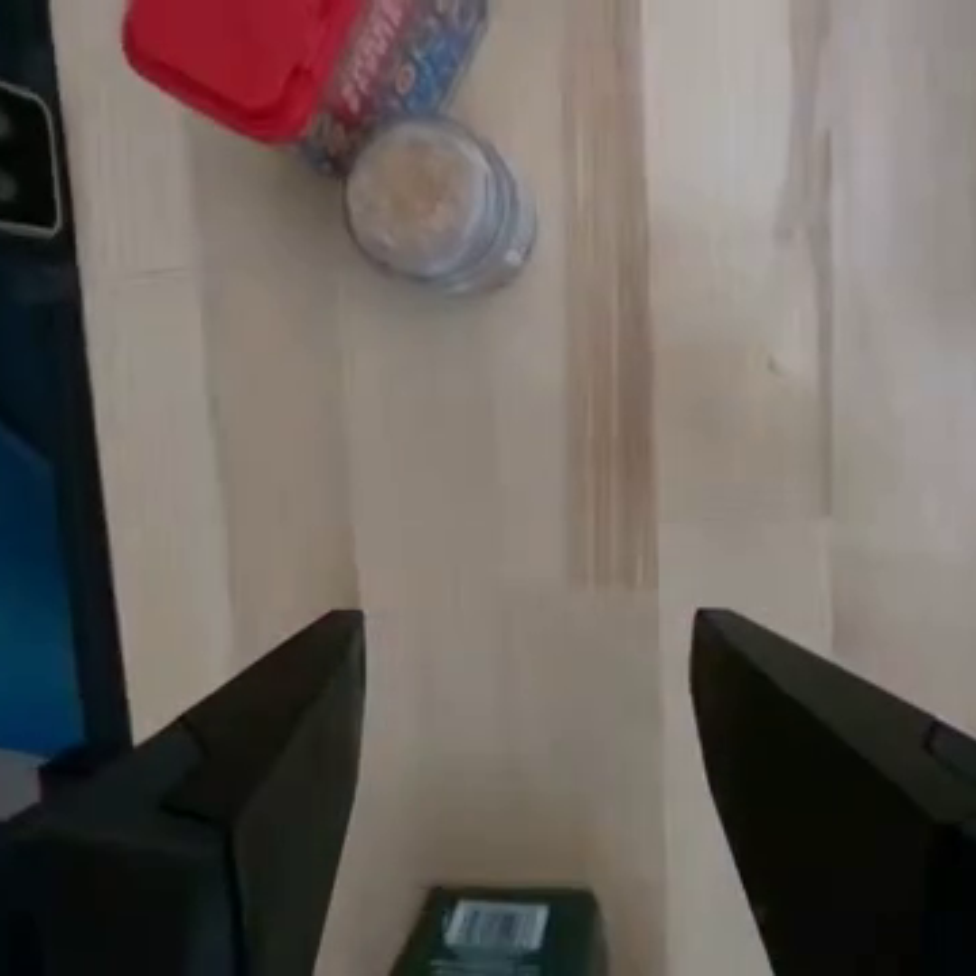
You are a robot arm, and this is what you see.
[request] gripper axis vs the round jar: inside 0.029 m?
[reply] no
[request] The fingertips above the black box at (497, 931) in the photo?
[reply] yes
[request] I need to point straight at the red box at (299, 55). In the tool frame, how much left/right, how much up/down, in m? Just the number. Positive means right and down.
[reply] (-0.041, -0.075)
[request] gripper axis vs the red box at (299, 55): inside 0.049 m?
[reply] no
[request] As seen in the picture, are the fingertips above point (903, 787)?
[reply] yes
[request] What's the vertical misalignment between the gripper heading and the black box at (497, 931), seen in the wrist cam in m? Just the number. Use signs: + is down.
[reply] 0.162
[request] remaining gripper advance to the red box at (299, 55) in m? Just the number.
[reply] 0.105
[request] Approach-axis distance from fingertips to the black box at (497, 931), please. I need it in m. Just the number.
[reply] 0.105
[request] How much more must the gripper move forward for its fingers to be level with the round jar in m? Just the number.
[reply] 0.113
